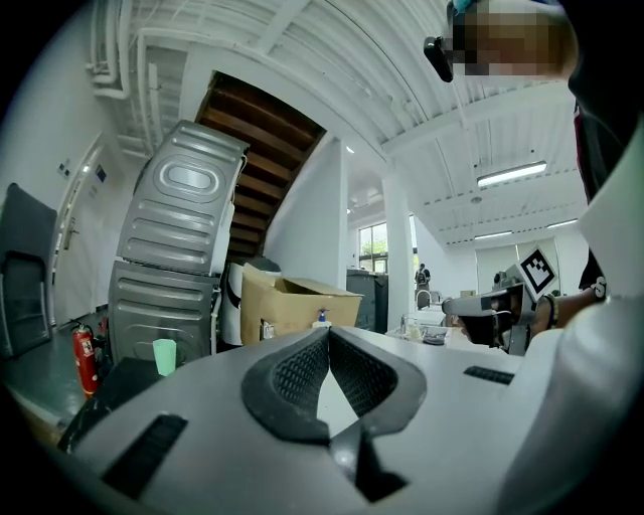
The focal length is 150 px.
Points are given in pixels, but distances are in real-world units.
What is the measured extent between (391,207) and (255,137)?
1784 mm

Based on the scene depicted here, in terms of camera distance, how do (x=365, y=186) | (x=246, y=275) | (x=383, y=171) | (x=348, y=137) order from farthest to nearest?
1. (x=365, y=186)
2. (x=383, y=171)
3. (x=348, y=137)
4. (x=246, y=275)

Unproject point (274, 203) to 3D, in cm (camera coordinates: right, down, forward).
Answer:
(-68.4, -71.9, 199.9)

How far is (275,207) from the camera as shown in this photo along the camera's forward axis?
1997 mm

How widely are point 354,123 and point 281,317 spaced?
1.823m

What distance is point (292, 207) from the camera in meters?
1.965

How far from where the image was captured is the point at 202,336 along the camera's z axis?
0.558 m

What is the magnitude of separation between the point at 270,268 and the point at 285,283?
16.78 inches

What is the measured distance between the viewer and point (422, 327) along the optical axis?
1.183 meters

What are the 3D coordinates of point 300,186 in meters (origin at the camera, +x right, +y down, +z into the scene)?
(-0.308, -0.921, 1.919)

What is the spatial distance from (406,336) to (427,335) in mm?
293

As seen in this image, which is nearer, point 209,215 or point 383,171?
point 209,215

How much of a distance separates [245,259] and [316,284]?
33.11 inches

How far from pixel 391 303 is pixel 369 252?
321.0 centimetres

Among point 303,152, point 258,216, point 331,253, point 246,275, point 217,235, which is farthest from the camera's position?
point 258,216

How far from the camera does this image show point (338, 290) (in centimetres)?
92.7

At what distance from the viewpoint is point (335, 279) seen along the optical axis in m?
1.128

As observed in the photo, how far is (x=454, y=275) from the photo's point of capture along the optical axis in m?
4.937

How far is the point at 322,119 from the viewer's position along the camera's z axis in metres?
1.173

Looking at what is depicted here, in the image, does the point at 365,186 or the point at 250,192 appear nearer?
the point at 250,192

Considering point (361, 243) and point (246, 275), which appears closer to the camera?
point (246, 275)

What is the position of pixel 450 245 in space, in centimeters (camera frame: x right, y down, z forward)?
(519.9, -38.2, 517.2)

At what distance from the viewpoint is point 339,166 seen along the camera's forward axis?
1.352m
